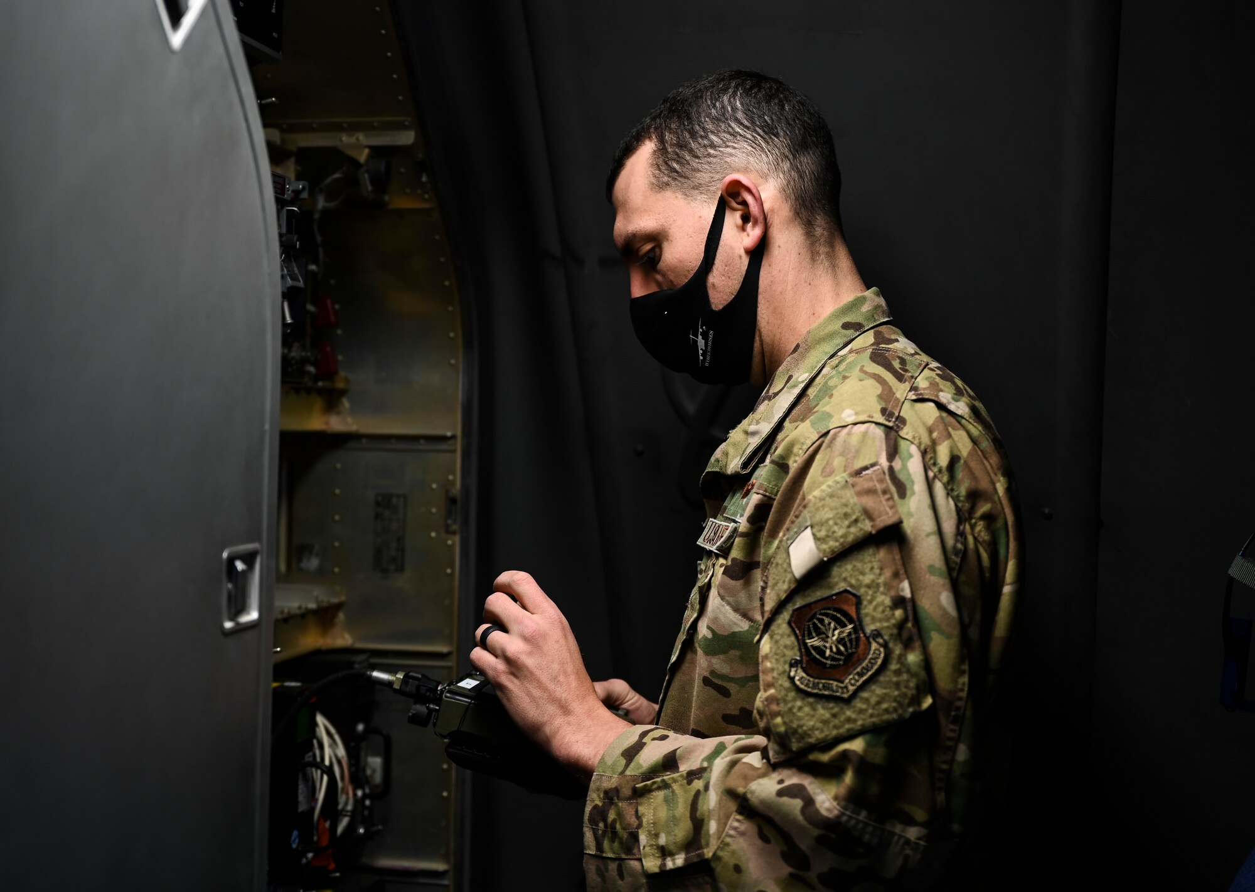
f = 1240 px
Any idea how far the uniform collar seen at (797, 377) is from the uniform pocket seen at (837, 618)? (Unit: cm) 23.0
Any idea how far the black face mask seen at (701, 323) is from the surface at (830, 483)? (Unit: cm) 26.2
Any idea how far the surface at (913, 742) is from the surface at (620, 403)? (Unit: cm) 67.7
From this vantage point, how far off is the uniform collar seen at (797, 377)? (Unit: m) 0.960
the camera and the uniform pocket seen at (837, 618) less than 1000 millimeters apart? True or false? true
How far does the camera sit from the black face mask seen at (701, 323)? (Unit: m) 1.039
